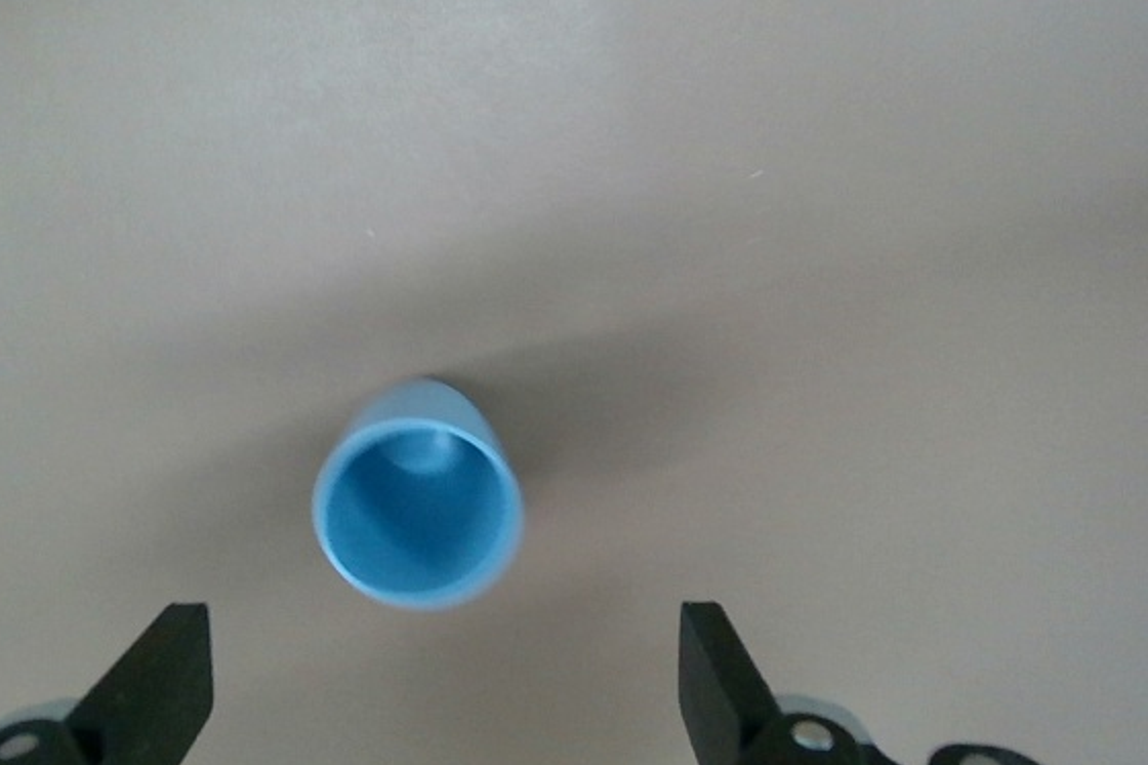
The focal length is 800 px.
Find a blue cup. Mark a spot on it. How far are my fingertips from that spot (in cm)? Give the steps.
Where the fingertips would meet: at (448, 619), depth ~ 16.4 cm
Blue cup: at (417, 493), depth ~ 40.1 cm
Ahead = object depth - fingertip depth = 40.1 - 16.4 = 23.7 cm
Right of the fingertips ~ -3.1 cm
Down from the fingertips ~ 2.6 cm
Total distance = sqrt(ahead**2 + right**2 + down**2) = sqrt(23.7**2 + (-3.1)**2 + 2.6**2) = 24.0 cm
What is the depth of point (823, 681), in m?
0.468
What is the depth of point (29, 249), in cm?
37.8
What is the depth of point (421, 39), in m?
0.375
